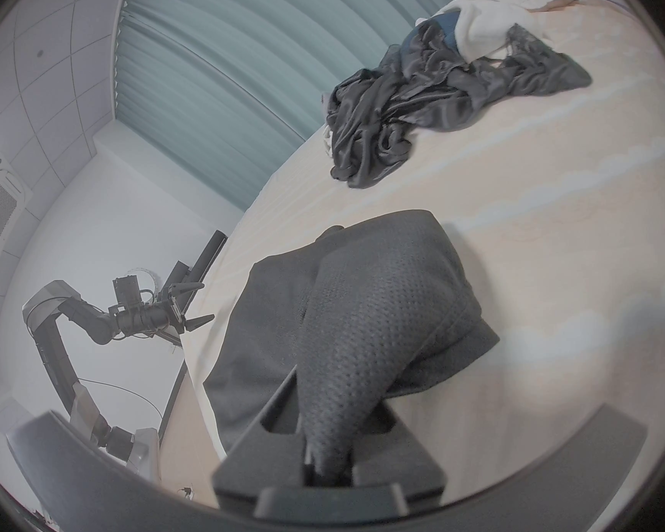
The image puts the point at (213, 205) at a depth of 95.8 inches.
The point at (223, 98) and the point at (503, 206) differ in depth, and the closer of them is the point at (503, 206).
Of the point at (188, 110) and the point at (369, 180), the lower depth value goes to the point at (369, 180).
